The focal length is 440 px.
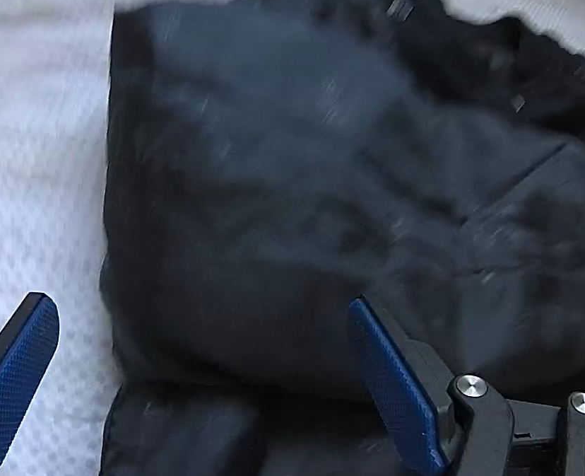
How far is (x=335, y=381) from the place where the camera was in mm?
146

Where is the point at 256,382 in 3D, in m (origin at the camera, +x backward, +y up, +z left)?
(-0.146, -0.050, 0.011)

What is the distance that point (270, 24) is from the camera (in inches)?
7.45

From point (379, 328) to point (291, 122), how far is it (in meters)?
0.099

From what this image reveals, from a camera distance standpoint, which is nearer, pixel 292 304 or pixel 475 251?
pixel 292 304

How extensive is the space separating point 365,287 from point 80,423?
0.125 m

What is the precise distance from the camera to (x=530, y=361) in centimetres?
17.4

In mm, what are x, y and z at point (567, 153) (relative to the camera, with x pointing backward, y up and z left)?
(-224, 43, -170)

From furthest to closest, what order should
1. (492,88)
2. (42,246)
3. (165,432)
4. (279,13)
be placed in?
(492,88) → (279,13) → (42,246) → (165,432)

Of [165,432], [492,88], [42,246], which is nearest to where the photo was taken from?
[165,432]

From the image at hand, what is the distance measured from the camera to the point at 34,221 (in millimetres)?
189

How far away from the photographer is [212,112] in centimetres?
16.0

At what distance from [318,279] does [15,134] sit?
191mm

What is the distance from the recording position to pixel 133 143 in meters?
0.157

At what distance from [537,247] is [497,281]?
3.6 cm

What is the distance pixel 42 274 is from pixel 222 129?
109 mm

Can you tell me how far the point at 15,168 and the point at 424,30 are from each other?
0.270 m

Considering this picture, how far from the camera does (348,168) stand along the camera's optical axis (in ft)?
0.580

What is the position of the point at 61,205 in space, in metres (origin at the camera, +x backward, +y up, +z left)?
(-0.198, 0.015, 0.116)

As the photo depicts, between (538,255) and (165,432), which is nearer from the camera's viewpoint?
(165,432)

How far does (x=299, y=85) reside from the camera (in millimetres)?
180

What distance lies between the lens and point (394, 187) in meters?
0.187

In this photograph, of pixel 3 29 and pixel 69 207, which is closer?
pixel 69 207
